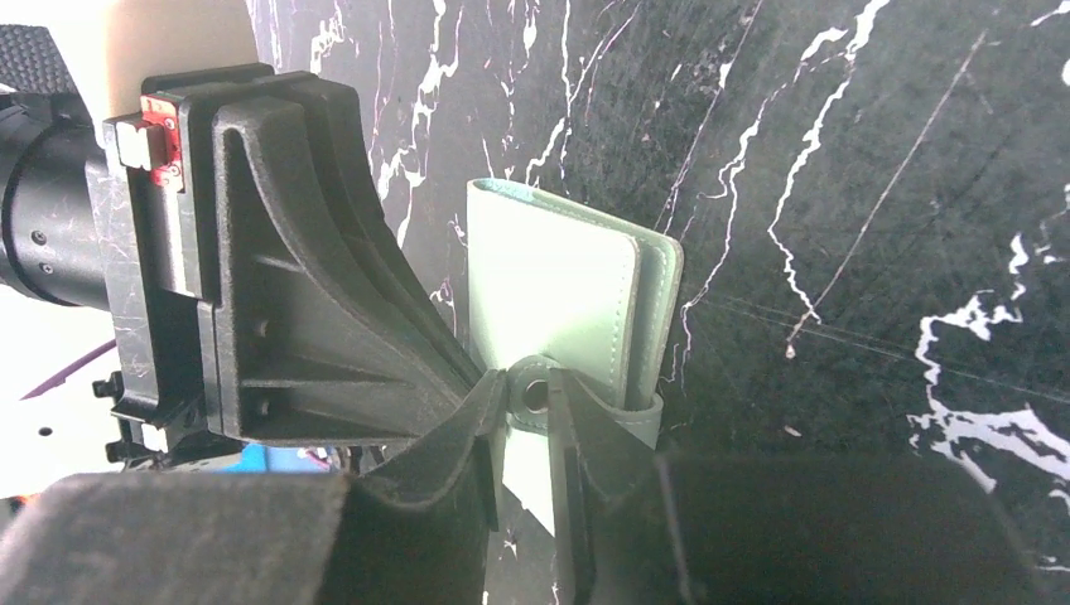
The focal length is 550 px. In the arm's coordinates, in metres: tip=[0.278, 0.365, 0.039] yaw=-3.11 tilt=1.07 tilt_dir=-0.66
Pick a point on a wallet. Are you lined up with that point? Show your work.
Wallet: at (573, 271)
Where the gripper would land if lowered straight down: (530, 377)
Gap right in the image ≈ 0.009 m
Gap up in the image ≈ 0.030 m
Image right, in the arm's axes = (cos(yaw), sin(yaw)) = (cos(-3.11), sin(-3.11)) = (-1.000, -0.032)
Image up, in the arm's axes = (-sin(yaw), cos(yaw)) = (0.032, -1.000)
Move = gap right × image right + gap up × image up = 0.009 × (-1.000, -0.032) + 0.030 × (0.032, -1.000) = (-0.008, -0.030) m
New position = tip + move = (0.278, 0.365) + (-0.008, -0.030) = (0.270, 0.335) m
Length of the move = √((-0.008)² + (-0.030)²) = 0.031 m
Lined up (within 0.02 m)? 0.031 ≥ 0.02, so no
